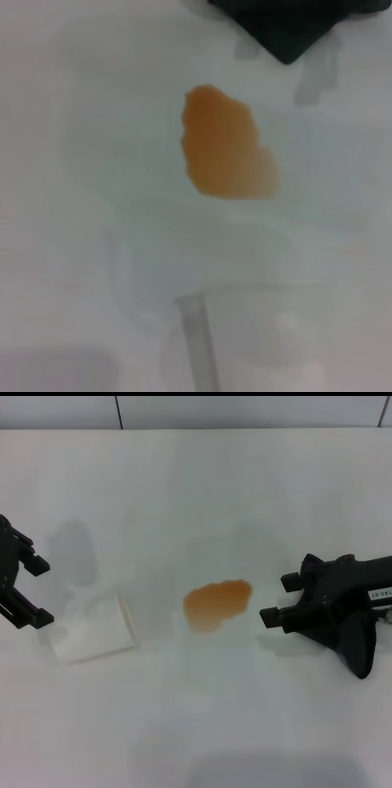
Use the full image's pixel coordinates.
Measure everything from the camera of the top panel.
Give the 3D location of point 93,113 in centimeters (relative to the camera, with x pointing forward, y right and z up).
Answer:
(34.3, -7.1, 5.7)

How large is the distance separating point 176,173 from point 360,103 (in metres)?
0.15

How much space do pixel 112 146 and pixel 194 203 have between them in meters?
0.07

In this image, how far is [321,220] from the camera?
1.089 feet

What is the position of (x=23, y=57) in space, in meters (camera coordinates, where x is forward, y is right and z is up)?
(0.353, -0.122, 0.098)

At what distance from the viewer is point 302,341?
29.9 centimetres

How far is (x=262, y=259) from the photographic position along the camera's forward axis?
0.32m

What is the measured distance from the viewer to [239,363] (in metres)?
0.29

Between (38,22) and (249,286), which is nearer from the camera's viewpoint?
(249,286)

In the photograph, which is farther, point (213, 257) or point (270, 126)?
point (270, 126)

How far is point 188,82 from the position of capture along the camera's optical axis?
362mm

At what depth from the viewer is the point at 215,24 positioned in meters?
0.39

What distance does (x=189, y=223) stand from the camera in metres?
0.32

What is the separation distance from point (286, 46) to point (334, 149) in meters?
0.09

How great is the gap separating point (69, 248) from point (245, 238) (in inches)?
4.36

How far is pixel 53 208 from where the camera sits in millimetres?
313

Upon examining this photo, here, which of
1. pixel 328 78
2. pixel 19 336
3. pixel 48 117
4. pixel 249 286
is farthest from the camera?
pixel 328 78
